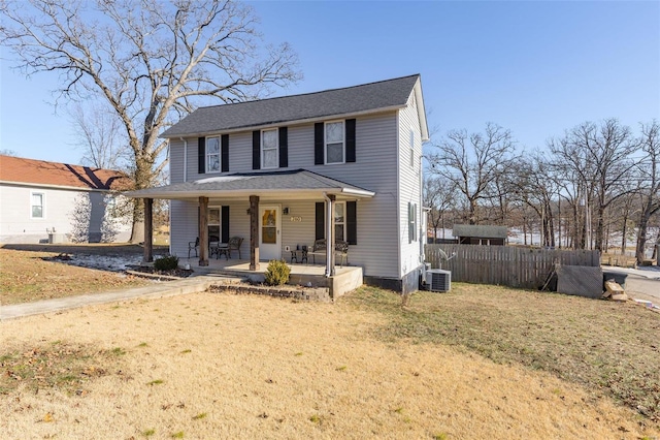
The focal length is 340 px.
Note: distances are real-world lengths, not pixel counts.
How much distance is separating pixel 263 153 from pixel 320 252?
4.43 meters

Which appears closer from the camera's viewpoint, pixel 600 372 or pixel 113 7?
pixel 600 372

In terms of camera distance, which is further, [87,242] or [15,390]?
[87,242]

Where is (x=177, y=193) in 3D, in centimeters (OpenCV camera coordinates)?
(-471, -81, 1055)

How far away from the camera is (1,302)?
6820mm

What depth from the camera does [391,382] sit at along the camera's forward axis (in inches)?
165

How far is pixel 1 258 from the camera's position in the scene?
1189 centimetres

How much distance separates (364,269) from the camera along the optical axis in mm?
11344

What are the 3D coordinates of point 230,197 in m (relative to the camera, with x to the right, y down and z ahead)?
(-3.43, -0.76, 11.75)

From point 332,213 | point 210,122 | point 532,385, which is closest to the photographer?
point 532,385

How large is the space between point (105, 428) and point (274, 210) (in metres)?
9.92

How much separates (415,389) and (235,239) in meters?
10.2

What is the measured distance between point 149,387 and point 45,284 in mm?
7163

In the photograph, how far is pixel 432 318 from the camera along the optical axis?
7633 millimetres

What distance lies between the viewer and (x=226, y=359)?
4.66 metres

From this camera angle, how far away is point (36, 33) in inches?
824

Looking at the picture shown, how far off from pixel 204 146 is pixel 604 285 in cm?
1572

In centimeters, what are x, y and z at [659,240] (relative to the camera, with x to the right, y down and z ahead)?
(2785, 170, 2883)

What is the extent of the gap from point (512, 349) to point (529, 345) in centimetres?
52

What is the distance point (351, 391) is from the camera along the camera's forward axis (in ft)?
12.8

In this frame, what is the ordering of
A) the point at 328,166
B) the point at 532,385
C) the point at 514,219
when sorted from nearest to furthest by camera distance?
the point at 532,385
the point at 328,166
the point at 514,219

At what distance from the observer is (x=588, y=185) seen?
97.3 ft

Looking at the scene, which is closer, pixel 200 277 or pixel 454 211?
pixel 200 277
